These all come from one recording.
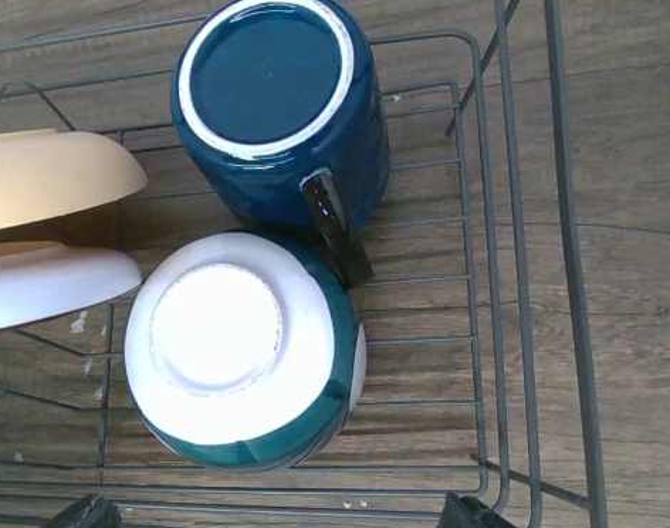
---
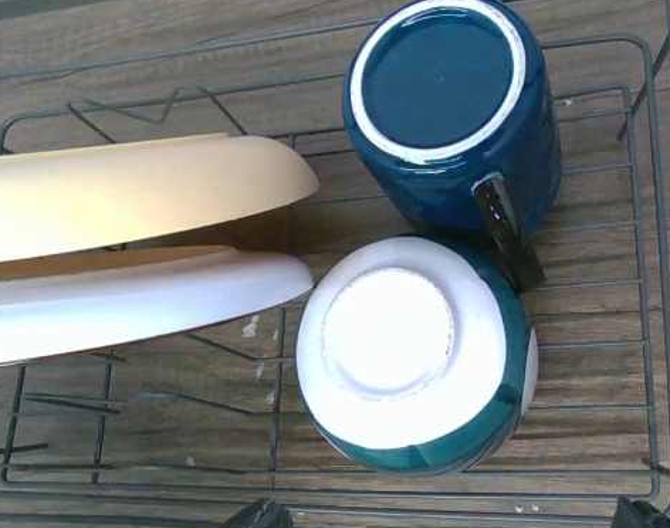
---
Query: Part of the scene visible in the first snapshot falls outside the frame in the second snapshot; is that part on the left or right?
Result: right
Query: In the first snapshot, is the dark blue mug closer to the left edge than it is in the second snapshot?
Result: yes
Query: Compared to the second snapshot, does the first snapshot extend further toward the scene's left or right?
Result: right
